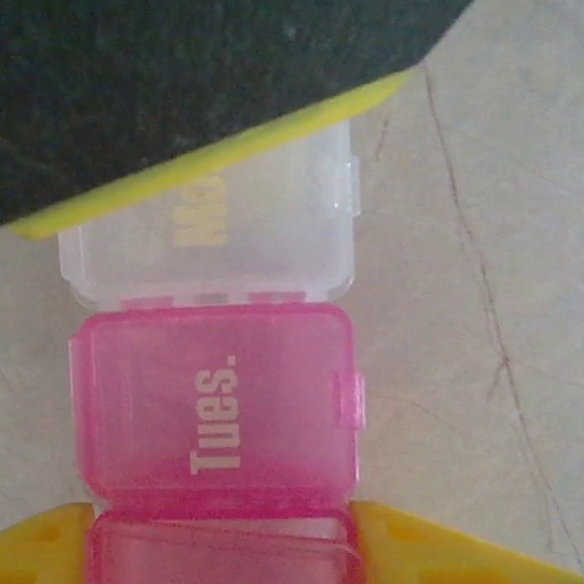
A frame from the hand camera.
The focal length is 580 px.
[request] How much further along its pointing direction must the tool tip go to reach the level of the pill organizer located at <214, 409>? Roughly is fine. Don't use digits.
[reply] seven millimetres
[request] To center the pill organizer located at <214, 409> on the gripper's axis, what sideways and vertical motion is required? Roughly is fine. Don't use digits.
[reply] left two millimetres / up twenty-one millimetres
